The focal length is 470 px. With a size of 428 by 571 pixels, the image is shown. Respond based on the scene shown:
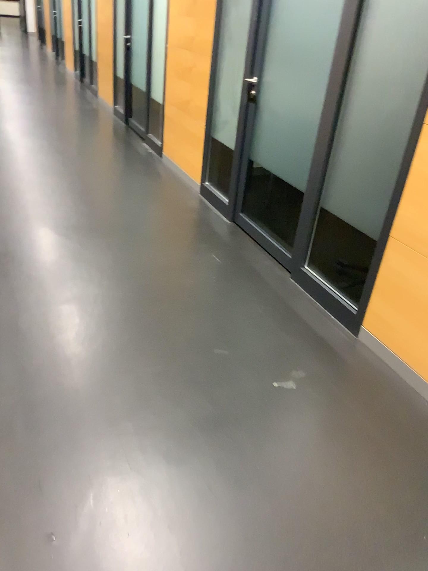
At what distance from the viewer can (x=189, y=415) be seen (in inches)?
74.2

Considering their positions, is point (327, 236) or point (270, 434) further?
point (327, 236)

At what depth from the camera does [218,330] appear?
241 cm

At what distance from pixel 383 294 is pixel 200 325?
912 millimetres

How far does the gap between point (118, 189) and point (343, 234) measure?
1.89m

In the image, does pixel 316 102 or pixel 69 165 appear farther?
pixel 69 165

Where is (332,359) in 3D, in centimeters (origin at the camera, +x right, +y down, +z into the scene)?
(58, 39, 231)

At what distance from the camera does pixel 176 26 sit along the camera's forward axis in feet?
13.4

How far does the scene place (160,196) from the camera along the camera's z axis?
4.01 metres

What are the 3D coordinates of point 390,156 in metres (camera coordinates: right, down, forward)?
(0.80, -0.56, 2.15)

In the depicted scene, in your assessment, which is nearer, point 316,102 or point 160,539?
point 160,539

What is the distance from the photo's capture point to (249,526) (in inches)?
58.8

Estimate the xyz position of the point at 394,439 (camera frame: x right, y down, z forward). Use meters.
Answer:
(0.72, 0.63, 1.88)

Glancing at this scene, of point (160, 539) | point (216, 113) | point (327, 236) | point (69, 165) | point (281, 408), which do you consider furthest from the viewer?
point (69, 165)

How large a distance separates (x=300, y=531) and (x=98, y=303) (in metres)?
1.48

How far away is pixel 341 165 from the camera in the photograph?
8.20 feet

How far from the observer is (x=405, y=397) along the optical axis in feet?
6.89

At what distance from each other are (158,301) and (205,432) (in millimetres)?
946

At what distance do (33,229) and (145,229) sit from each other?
747mm

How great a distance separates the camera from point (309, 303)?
270 centimetres

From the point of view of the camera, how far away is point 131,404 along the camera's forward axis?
1.90 metres

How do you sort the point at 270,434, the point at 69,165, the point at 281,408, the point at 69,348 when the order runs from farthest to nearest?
the point at 69,165
the point at 69,348
the point at 281,408
the point at 270,434

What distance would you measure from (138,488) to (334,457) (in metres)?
0.73
